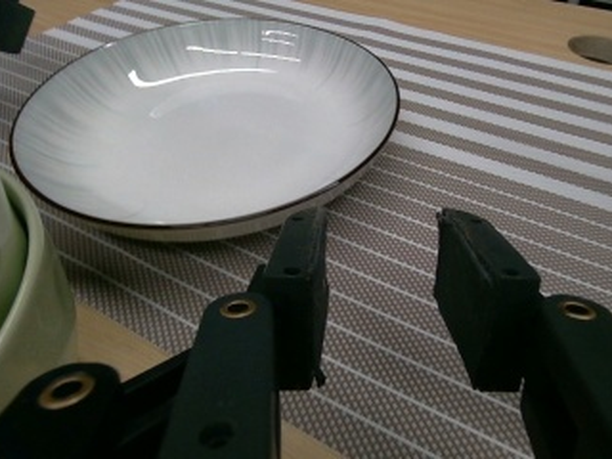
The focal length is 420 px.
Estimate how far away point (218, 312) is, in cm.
6.8
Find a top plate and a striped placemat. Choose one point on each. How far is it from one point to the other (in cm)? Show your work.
Top plate: at (211, 125), depth ≈ 22.9 cm
Striped placemat: at (546, 144), depth ≈ 23.2 cm
Difference across the image ≈ 18.7 cm
Depth difference = 23.2 − 22.9 = 0.3 cm
Total distance = √(difference across the image² + depth difference²) = √(18.7² + 0.3²) = 18.7 cm
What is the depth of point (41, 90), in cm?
20.3
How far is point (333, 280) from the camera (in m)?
0.170
